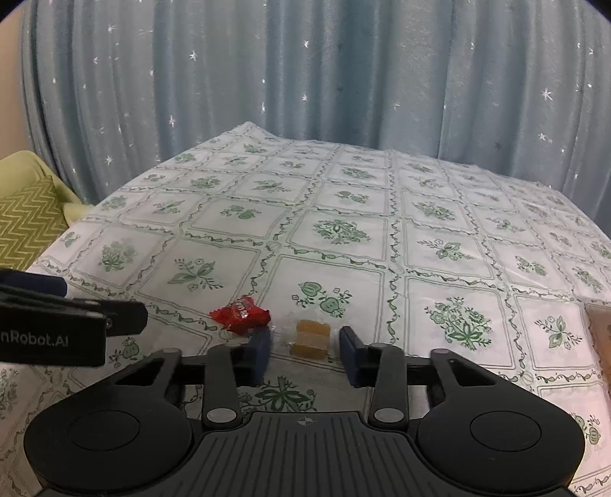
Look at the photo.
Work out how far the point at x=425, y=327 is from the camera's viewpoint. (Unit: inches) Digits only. 6.9
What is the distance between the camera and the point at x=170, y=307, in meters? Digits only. 0.188
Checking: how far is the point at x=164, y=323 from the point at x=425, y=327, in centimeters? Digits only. 17.6
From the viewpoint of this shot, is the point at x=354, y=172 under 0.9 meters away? Yep.
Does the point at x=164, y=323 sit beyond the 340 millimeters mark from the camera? Nope.
